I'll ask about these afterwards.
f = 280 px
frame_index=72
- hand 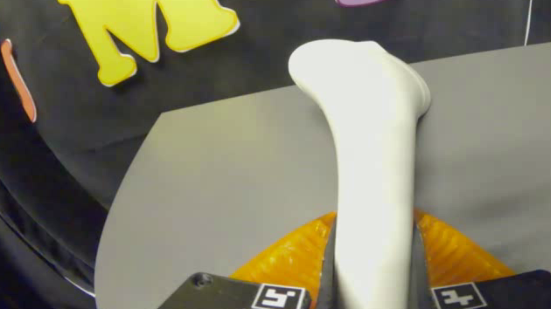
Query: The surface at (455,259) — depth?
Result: roughly 8.6 cm
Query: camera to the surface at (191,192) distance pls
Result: roughly 22.1 cm
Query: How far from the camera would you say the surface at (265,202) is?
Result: roughly 18.9 cm
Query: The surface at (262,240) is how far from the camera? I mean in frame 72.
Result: roughly 16.6 cm
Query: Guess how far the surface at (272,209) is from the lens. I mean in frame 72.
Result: roughly 18.2 cm
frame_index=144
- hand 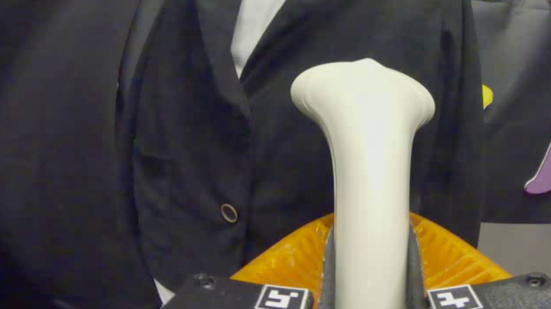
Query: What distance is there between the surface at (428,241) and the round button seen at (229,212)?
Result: roughly 21.3 cm
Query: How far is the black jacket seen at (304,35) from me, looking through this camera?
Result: roughly 25.0 cm
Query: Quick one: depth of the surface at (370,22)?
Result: roughly 23.2 cm
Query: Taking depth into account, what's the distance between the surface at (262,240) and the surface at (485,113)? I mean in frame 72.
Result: roughly 19.0 cm
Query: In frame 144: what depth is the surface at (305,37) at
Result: roughly 25.0 cm
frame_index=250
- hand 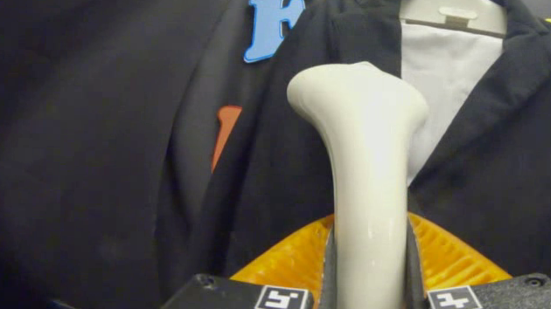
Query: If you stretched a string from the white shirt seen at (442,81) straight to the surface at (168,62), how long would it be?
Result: roughly 73.9 cm
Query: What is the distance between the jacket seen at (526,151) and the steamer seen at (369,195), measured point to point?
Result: roughly 16.9 cm
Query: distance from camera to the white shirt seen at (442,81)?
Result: roughly 21.1 cm
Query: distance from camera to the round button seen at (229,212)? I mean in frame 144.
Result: roughly 28.4 cm
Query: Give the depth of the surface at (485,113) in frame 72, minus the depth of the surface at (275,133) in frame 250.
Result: -10.4 cm
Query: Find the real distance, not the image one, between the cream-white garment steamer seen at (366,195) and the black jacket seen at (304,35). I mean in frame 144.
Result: roughly 20.4 cm
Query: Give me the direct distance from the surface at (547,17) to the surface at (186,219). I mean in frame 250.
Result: roughly 135.7 cm
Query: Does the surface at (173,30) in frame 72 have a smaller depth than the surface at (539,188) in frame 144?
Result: yep
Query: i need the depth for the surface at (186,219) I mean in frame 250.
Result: roughly 85.4 cm
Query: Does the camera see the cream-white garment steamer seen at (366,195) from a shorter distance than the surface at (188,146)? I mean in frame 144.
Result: yep
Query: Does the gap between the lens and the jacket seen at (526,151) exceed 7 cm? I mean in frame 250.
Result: yep
